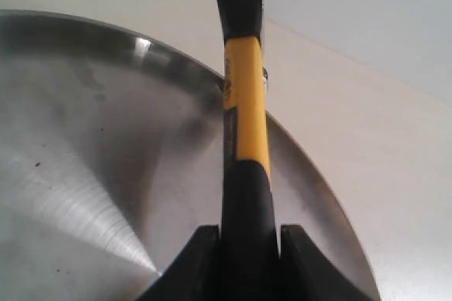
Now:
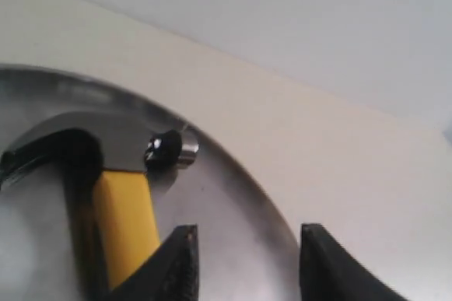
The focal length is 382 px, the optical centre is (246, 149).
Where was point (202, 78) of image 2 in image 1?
hidden
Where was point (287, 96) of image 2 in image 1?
[328, 72]
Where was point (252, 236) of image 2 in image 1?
[296, 207]
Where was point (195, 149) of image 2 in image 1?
hidden
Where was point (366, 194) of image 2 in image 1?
[405, 177]
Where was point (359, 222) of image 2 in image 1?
[398, 205]
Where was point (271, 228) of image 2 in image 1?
[314, 201]
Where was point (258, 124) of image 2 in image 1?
[300, 98]
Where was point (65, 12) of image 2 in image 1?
out of view
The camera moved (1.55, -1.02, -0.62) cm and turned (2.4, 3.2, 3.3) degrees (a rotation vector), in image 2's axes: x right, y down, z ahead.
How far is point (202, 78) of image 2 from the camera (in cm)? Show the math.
Same point in image 1: hidden, so can't triangulate
Depth by eye ≈ 34.2 cm
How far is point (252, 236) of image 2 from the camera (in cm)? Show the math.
Same point in image 1: (296, 207)
Lens distortion: small
With the camera's turn undone = (296, 207) rotated by (-2.4, -3.2, -3.3) degrees = (278, 221)
Disparity in x = 278 - 252 = 26 px
Pixels from centre = 278 - 246 = 32 px
Depth = (focal length * move right - pixels from centre * move ahead) / disparity = (382 * 1.55 - 32 * (-0.62)) / 26 = (592.1 - (-19.84)) / 26 = 611.94 / 26 = 23.5 cm
